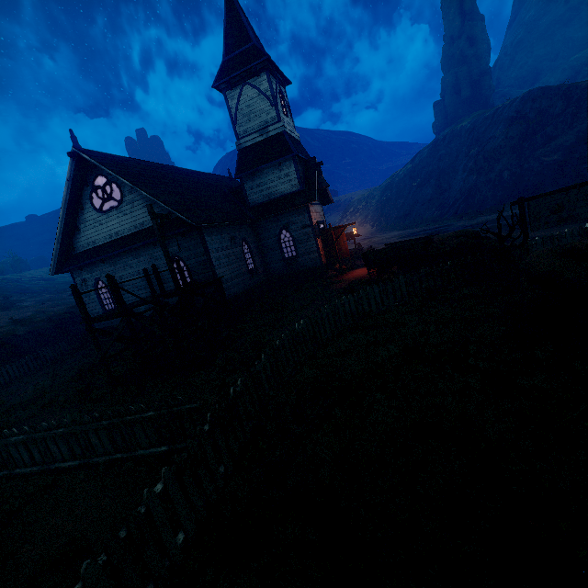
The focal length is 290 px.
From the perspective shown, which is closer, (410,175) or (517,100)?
(517,100)

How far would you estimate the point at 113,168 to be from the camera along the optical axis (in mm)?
14586

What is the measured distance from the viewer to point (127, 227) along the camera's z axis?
626 inches

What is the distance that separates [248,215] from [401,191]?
148 ft

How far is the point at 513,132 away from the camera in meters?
35.9

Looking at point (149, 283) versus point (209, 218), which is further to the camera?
point (209, 218)

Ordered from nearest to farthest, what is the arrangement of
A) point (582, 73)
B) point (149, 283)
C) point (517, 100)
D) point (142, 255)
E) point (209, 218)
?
point (149, 283)
point (209, 218)
point (142, 255)
point (517, 100)
point (582, 73)

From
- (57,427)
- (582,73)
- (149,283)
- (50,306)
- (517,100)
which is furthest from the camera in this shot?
(582,73)

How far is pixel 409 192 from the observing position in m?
53.0

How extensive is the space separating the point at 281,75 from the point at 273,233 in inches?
409

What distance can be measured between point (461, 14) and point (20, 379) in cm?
8632

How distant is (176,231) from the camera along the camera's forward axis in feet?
47.3

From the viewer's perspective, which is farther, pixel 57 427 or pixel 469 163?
pixel 469 163

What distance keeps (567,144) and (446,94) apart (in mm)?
41191

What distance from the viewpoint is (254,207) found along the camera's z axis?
19.6 meters

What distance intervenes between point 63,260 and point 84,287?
1870mm

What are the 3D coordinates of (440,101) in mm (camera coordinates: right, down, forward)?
(31698, -41634, 63594)

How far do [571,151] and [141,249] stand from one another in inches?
1589

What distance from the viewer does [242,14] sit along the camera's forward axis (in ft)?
59.2

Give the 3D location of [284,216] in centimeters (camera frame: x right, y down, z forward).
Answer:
(-63, -507, 1919)

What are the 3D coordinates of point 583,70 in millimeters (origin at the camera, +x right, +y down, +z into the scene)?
(55213, -42612, 56000)

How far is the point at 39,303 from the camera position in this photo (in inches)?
1335

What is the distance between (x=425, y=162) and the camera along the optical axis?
2132 inches
